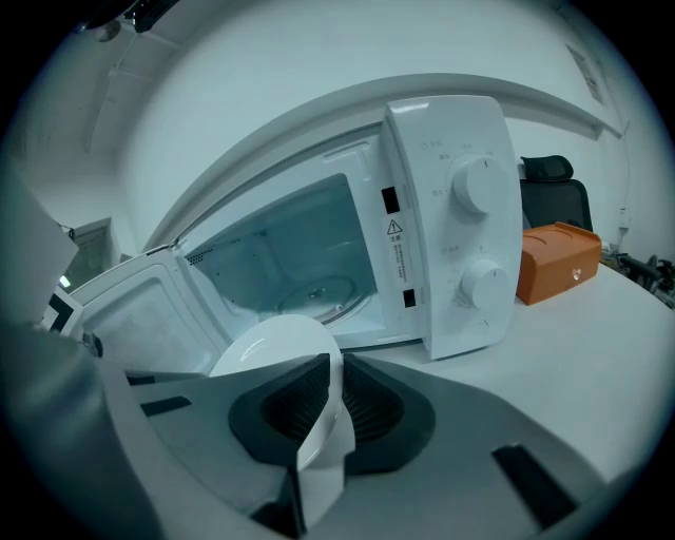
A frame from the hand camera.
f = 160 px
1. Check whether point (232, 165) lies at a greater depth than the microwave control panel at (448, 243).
Yes.
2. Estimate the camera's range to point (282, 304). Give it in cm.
Somewhere near 34.8 centimeters.
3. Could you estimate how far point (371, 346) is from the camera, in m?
About 0.225 meters.
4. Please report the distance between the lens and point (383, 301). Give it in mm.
Estimated at 172 millimeters.
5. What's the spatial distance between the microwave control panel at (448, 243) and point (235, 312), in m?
Straight line: 0.367 meters.
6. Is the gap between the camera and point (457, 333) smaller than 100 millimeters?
No.
